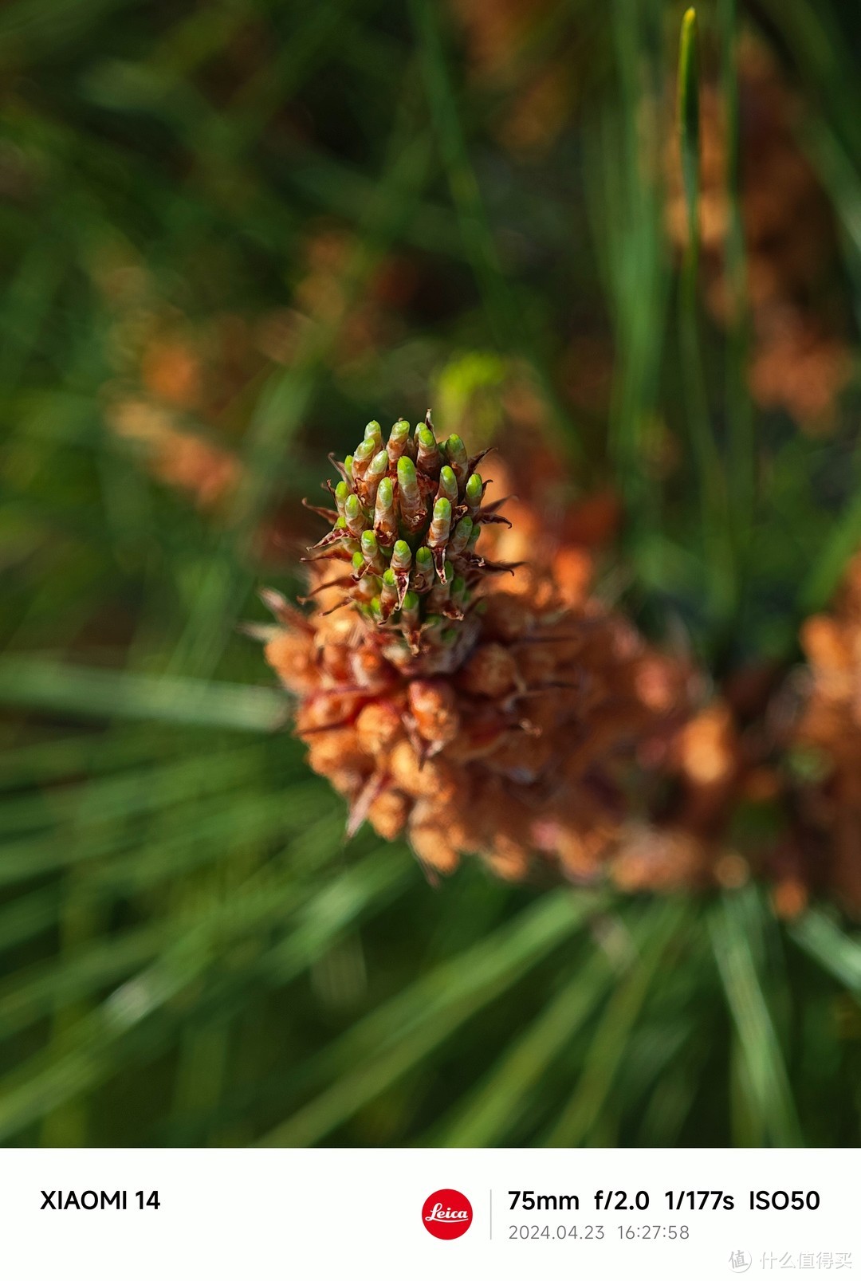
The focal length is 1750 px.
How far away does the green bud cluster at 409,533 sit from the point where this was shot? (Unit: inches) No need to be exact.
roughly 5 inches
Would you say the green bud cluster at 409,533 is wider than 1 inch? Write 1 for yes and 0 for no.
0
